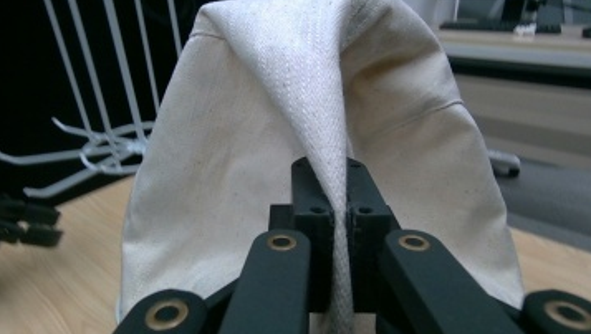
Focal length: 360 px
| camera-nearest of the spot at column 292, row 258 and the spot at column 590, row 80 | the spot at column 292, row 258 |
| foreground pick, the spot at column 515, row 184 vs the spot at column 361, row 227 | the spot at column 361, row 227 |
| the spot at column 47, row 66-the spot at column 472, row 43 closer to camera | the spot at column 47, row 66 |
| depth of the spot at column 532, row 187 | 1.776 meters |
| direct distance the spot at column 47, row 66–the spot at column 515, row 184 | 1.975 meters |
